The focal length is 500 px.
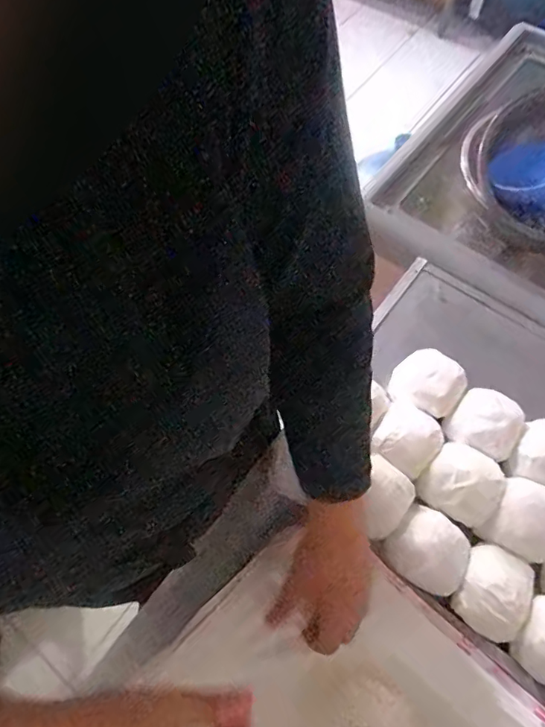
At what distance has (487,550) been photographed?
0.527 m

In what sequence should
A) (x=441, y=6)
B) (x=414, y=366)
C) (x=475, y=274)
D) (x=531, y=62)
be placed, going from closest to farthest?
(x=414, y=366) < (x=475, y=274) < (x=531, y=62) < (x=441, y=6)

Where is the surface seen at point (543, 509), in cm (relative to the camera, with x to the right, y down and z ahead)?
(28.5, 15.3, 52.4)

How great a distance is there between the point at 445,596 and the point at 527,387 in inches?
10.41

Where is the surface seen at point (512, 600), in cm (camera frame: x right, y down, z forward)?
(22.9, 22.6, 47.5)

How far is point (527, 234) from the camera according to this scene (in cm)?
68.6

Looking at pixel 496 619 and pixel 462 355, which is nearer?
pixel 496 619

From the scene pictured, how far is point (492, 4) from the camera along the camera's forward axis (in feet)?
5.785

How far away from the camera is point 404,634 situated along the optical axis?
1.638 ft

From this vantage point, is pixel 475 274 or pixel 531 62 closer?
pixel 475 274

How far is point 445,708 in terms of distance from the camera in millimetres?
466

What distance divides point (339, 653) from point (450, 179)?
670 millimetres

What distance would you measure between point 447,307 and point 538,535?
0.300m

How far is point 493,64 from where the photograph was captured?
0.963 metres

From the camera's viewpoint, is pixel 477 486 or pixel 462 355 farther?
pixel 462 355

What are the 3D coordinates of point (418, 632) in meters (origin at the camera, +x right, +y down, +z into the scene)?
(0.146, 0.269, 0.499)

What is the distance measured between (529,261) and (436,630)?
0.509 meters

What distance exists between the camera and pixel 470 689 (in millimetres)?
470

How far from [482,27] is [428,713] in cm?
214.1

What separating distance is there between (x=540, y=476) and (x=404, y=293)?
0.939 ft

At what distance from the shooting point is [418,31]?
197.5cm

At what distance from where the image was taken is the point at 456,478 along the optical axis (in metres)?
0.530

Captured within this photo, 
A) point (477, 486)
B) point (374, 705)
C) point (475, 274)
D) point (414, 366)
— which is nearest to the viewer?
point (374, 705)
